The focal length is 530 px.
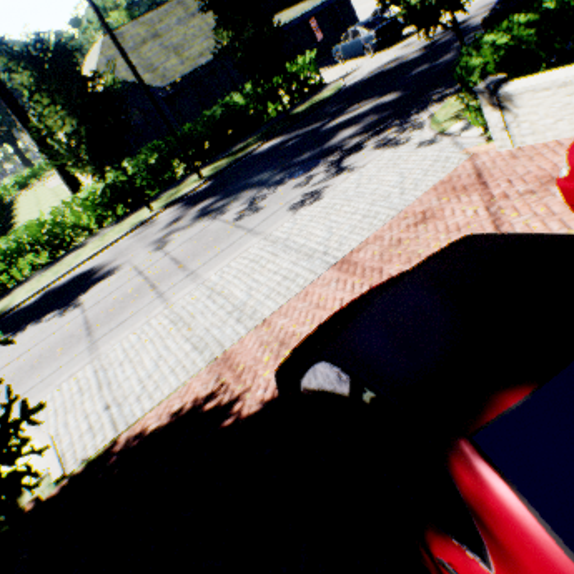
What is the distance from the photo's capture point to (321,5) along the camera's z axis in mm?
30759

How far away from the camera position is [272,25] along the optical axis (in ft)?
67.6

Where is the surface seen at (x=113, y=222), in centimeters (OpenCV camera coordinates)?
(-730, -288, 2302)

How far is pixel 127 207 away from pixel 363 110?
1109cm

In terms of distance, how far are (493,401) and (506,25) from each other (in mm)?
11500

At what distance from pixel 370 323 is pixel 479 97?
25.8ft

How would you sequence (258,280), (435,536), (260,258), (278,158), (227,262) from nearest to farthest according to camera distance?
(435,536)
(258,280)
(260,258)
(227,262)
(278,158)

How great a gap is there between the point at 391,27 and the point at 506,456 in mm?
27504

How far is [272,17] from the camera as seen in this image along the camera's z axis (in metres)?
20.5

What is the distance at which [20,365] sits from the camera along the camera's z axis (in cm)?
1390

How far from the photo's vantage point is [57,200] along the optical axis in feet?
137

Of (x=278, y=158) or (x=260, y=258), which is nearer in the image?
(x=260, y=258)

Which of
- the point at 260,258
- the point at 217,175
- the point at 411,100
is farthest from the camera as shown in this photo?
the point at 217,175

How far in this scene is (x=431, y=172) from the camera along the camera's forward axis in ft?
35.9

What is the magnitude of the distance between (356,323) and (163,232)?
15.4 metres

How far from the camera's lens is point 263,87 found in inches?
873

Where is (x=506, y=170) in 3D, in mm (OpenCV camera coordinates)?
(3754, -2022, 8757)

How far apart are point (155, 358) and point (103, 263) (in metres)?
9.19

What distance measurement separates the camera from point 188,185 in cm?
2168

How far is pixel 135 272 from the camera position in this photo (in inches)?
617

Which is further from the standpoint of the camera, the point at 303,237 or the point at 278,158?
the point at 278,158

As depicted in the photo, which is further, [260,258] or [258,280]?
[260,258]

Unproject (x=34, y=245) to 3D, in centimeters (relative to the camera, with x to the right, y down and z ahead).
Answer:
(-1009, -179, 2200)
